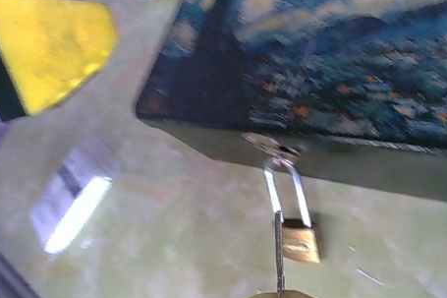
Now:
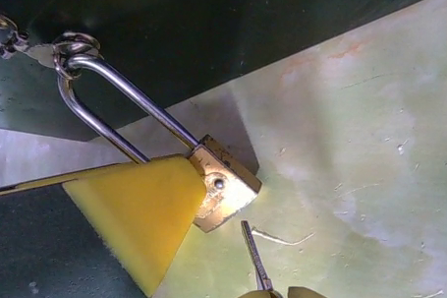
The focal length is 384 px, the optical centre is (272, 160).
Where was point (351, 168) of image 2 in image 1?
[431, 257]
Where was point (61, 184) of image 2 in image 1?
moved
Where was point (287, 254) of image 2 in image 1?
[380, 289]
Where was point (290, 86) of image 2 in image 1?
[404, 199]
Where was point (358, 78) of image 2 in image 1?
out of view
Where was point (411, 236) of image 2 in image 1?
out of view
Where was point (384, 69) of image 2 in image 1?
out of view
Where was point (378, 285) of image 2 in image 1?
out of view
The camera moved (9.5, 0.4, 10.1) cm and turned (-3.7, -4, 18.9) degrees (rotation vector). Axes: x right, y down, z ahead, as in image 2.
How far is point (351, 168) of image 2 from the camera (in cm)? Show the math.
Same point in image 1: (431, 257)
Lens distortion: small
Corrected for the turn = (431, 257) rotated by (3.7, 4, -18.9) degrees = (481, 172)
Shift in x = 481 − 351 = 130 px
Pixels from centre = 481 − 272 = 209 px
Depth = (focal length × move right − pixels from centre × move ahead) ÷ shift = (384 × 9.5 − 209 × 10.1) ÷ 130 = (3648 − 2110.9) ÷ 130 = 1537.1 ÷ 130 = 11.8 cm
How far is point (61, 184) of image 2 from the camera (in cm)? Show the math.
Same point in image 1: it moved, so can't triangulate
Estimated depth ≈ 9.6 cm
